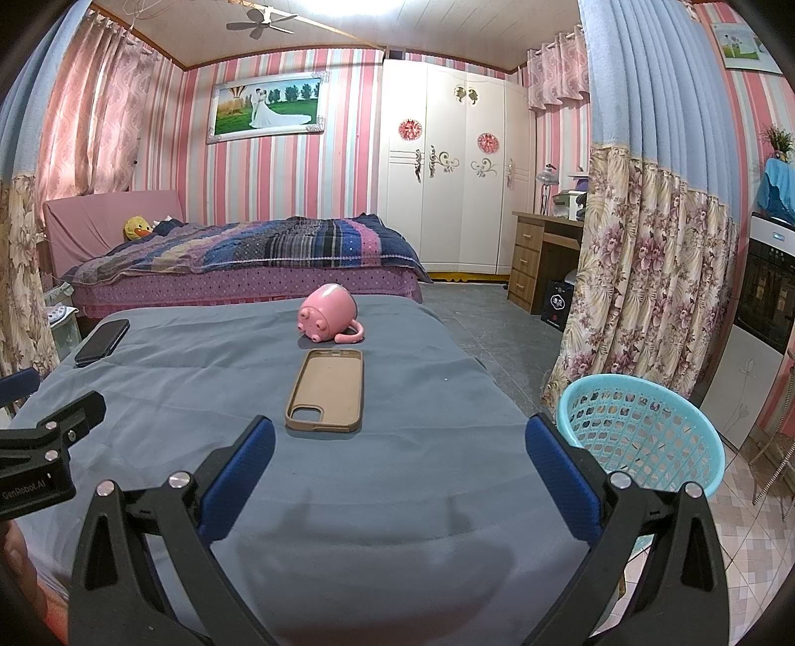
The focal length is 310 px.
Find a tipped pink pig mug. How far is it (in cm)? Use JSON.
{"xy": [328, 312], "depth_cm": 43.4}
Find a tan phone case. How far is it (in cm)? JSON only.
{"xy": [327, 389], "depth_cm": 33.3}
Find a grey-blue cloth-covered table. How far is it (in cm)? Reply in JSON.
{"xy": [423, 522], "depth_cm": 18.9}
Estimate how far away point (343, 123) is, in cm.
268.4
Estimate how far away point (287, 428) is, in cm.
27.2
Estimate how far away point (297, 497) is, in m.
0.201
